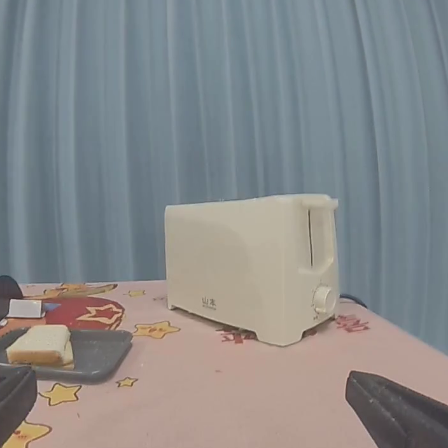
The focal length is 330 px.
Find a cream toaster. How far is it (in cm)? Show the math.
Location: (255, 265)
Opposite edges: (251, 199), (252, 331)
Size in pixels = √((252 − 251)² + (331 − 199)²) = 132 px
Real size ≈ 14.7 cm
Depth = focal length × real size ÷ size in pixels = 330 × 14.7 ÷ 132 = 36.8 cm
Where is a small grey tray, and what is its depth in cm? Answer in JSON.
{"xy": [98, 353], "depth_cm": 32.7}
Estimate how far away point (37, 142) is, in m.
1.20
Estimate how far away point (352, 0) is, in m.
1.15
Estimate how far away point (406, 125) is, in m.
1.16
